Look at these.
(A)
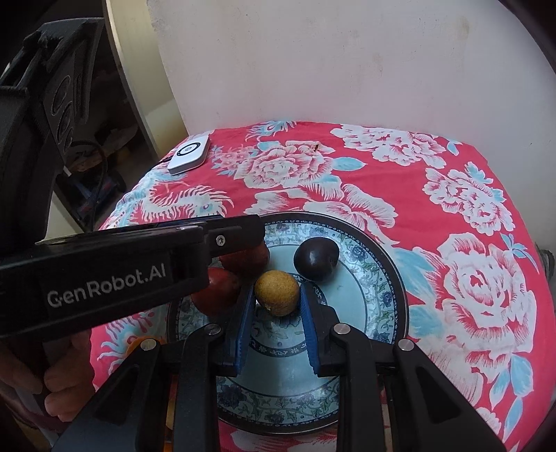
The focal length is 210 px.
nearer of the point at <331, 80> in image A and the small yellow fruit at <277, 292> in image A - The small yellow fruit at <277, 292> in image A.
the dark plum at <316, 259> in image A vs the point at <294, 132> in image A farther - The point at <294, 132> in image A.
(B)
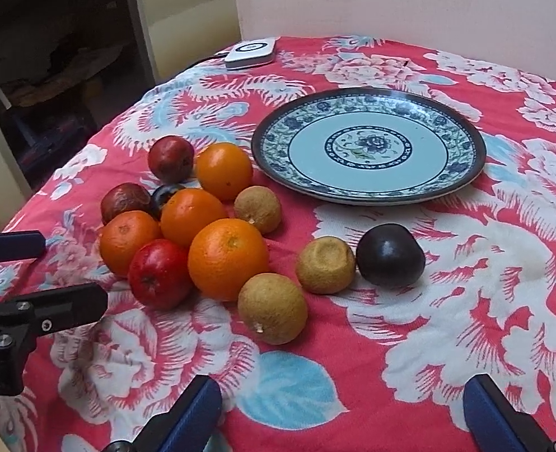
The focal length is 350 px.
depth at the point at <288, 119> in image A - 32 centimetres.
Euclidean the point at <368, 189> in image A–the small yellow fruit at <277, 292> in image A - 14 centimetres.
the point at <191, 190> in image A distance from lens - 24 centimetres.
